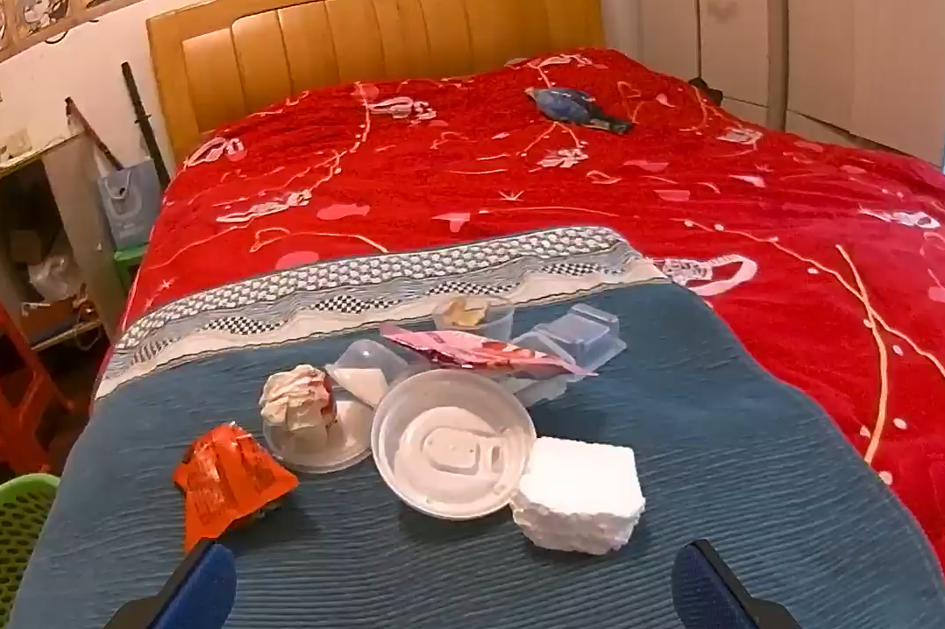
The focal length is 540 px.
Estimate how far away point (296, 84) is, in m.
1.61
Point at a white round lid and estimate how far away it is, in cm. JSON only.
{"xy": [451, 440], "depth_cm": 31.9}
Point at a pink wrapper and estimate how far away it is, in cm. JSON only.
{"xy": [451, 349], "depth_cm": 34.5}
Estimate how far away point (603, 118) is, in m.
1.25
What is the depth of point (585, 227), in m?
0.66
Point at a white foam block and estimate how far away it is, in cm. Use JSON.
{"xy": [579, 499], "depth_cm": 25.4}
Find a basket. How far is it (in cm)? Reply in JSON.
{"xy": [13, 512], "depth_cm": 53.5}
